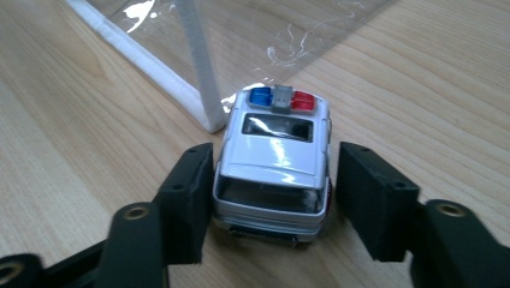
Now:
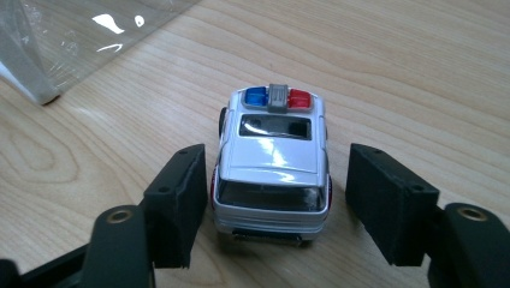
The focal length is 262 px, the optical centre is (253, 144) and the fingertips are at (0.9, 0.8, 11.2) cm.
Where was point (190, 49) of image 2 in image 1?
[359, 88]
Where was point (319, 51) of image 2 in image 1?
out of view
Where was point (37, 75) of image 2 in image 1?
[220, 104]
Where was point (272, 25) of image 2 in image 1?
[446, 70]
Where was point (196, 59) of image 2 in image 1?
[369, 101]
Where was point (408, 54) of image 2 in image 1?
out of view
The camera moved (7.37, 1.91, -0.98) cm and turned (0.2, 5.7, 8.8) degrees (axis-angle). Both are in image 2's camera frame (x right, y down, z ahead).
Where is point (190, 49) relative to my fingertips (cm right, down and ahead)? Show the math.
Same point in image 1: (359, 88)
Lens distortion: small
With the camera's turn undone = (359, 88) rotated by (-0.2, -5.7, -8.8) degrees = (321, 78)
Parallax in x = 321 - 190 = 131 px
Pixels from centre = 321 - 253 = 68 px
Depth = (focal length × move right - pixels from centre × move ahead) / parallax = (262 × 7.37 - 68 × (-0.98)) / 131 = (1930.94 - (-66.64)) / 131 = 1997.58 / 131 = 15.2 cm
Right of the camera = (x - centre x) × depth / focal length = (190 - 253) × 15.2 / 262 = -3.7 cm
Down from the camera = (y - centre y) × depth / focal length = (49 - 144) × 15.2 / 262 = -5.5 cm
From the fingertips = (right, down, depth) - fingertips = (-3.7, -5.5, 15.2) - (0.9, 0.8, 11.2) = (-4.6, -6.3, 4.0) cm
Would the fingertips close on that exact spot? no
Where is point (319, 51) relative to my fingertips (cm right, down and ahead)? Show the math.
Same point in image 1: out of view, so can't triangulate
Estimated depth ≈ 15.2 cm
Right of the camera = (x - centre x) × depth / focal length = (319 - 253) × 15.2 / 262 = 3.8 cm
Down from the camera = (y - centre y) × depth / focal length = (51 - 144) × 15.2 / 262 = -5.4 cm
From the fingertips = (right, down, depth) - fingertips = (3.8, -5.4, 15.2) - (0.9, 0.8, 11.2) = (2.9, -6.2, 4.0) cm
Would the fingertips close on that exact spot? no
